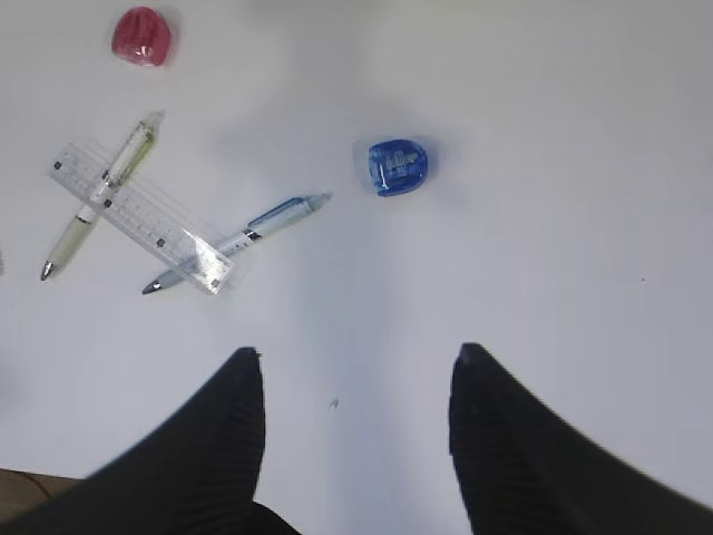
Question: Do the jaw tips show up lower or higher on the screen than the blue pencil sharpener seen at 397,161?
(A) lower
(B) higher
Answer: A

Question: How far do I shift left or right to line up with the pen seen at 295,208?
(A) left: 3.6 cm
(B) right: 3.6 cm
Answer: A

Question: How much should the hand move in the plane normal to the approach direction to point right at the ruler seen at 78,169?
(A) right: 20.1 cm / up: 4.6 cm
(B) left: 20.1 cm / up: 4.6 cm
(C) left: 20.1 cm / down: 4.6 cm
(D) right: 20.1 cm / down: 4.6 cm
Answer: C

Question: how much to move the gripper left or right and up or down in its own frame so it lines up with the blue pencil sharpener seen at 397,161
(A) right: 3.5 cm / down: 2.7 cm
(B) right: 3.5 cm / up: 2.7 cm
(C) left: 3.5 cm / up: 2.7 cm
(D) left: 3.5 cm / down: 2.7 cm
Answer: A

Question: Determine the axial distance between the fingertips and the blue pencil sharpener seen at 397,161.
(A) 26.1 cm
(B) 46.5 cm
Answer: A

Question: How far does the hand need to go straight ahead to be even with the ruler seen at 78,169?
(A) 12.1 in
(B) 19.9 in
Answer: A

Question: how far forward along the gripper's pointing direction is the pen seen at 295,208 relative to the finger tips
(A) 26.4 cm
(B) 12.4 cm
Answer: A

